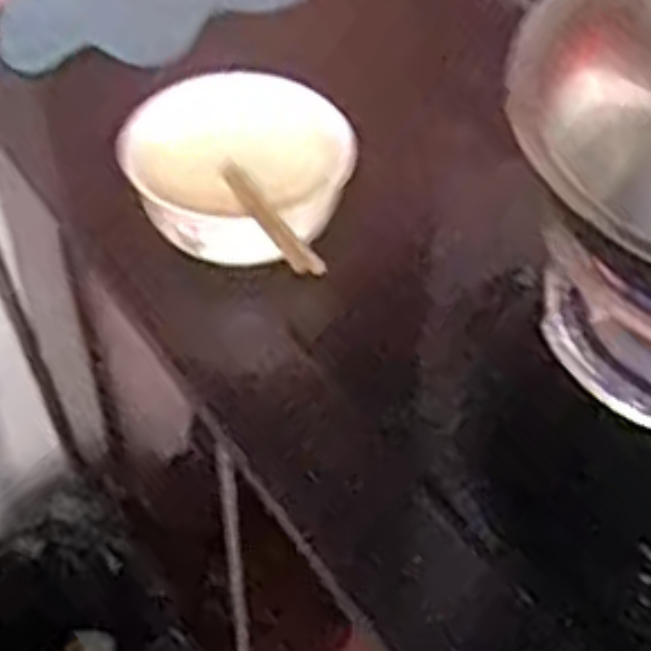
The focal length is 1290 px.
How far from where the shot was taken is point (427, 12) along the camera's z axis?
1.187 meters

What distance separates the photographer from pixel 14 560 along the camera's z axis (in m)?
1.382

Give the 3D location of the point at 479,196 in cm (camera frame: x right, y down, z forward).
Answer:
(15.1, -12.7, 128.0)

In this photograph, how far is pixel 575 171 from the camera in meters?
0.707

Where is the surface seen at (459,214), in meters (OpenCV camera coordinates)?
(0.134, -0.111, 1.305)

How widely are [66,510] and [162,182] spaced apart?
651 millimetres

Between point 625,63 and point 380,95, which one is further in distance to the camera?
point 380,95

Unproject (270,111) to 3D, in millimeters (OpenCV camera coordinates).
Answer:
(-37, -142, 861)

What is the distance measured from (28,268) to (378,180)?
0.403m

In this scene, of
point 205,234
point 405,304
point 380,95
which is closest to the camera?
point 205,234

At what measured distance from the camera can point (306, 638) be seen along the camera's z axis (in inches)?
57.80

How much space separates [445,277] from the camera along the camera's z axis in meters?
1.337

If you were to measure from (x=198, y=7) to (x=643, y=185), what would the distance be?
1.597 feet

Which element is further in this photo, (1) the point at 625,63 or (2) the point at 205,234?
(2) the point at 205,234

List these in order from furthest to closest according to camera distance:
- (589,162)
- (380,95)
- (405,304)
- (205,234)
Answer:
(405,304) > (380,95) > (205,234) > (589,162)

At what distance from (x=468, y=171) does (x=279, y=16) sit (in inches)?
9.85

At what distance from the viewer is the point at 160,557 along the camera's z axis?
4.635 feet

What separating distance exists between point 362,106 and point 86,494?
0.520 m

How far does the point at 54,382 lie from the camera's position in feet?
4.987

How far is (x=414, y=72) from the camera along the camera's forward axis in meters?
1.202

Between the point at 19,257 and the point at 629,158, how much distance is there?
2.670ft

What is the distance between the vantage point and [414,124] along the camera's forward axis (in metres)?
1.225

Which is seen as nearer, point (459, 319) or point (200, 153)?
point (200, 153)
